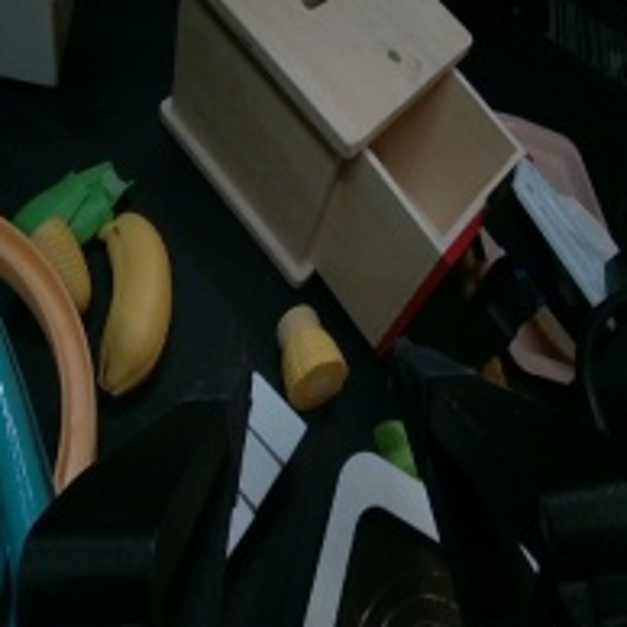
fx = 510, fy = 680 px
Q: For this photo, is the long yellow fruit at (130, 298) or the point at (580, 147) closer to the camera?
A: The long yellow fruit at (130, 298)
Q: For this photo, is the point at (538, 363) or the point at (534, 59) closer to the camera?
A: The point at (538, 363)
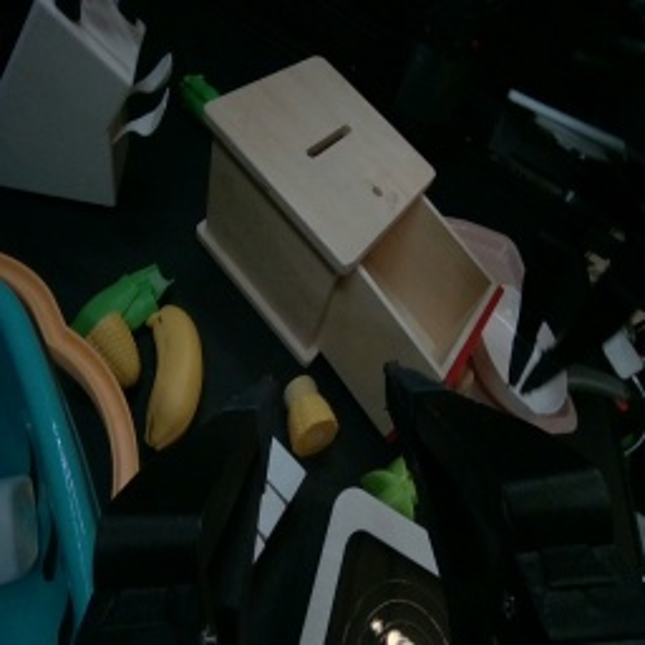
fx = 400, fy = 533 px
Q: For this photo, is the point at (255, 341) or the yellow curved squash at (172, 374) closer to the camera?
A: The yellow curved squash at (172, 374)
